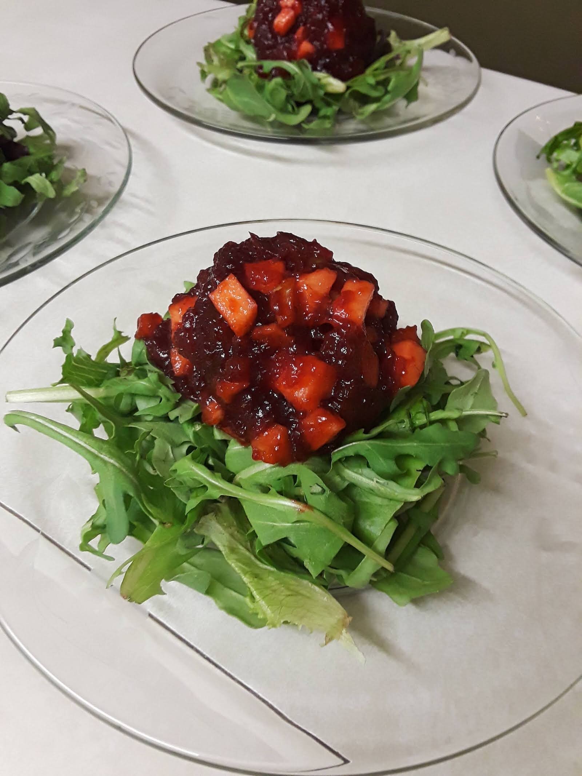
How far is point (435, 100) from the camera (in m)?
0.350
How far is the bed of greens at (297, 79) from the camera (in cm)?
34.0
